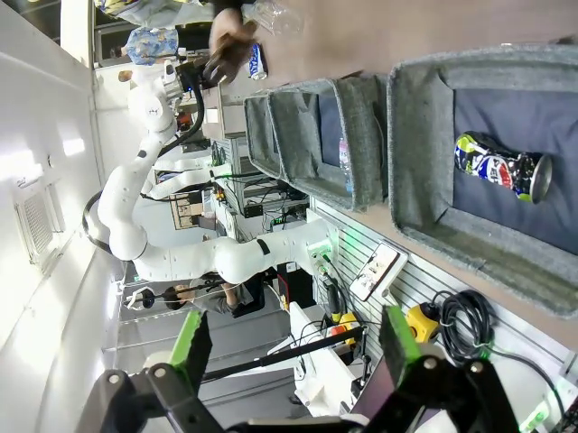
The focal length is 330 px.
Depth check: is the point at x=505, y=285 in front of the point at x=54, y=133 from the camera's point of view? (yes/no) Yes.
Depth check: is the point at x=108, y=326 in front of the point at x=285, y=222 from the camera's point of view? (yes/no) No.
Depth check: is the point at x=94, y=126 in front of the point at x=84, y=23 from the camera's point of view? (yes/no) No.
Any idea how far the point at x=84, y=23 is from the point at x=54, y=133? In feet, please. 6.8
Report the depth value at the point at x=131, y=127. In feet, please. 16.3
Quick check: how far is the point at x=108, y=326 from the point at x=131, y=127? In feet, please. 10.7
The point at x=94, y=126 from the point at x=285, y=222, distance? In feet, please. 13.8
